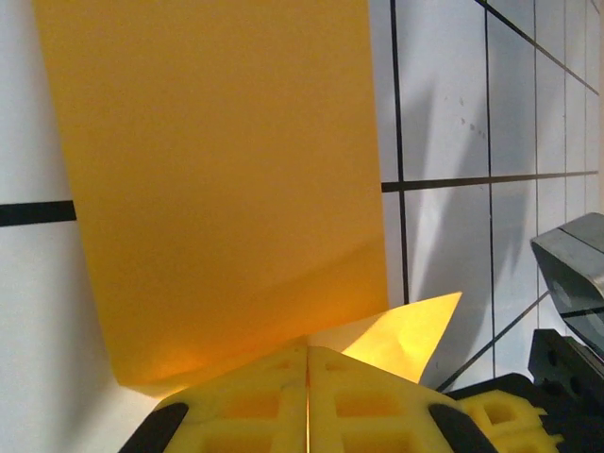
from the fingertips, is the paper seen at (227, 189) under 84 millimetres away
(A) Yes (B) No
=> A
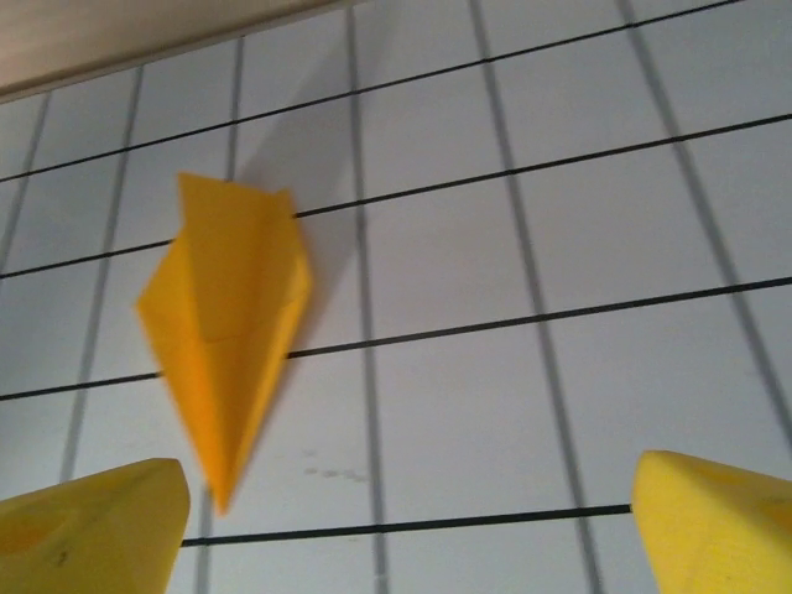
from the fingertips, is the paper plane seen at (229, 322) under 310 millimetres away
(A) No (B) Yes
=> B
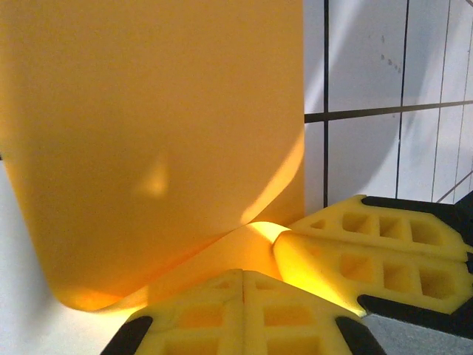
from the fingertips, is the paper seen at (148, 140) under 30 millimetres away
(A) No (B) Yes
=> A
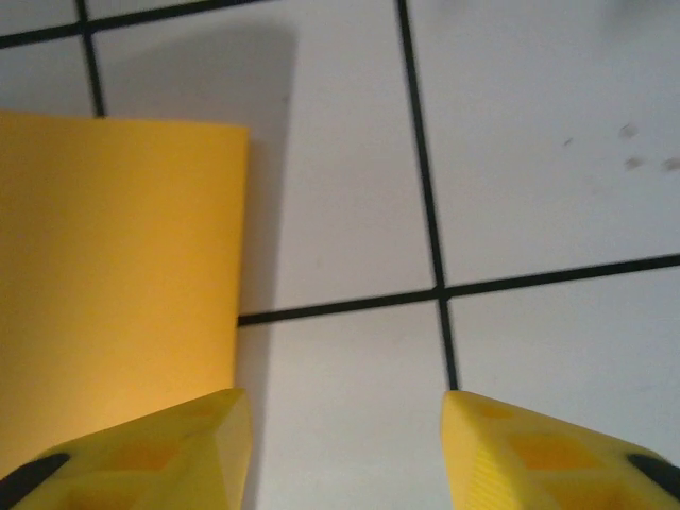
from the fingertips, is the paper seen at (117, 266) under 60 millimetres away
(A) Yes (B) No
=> B
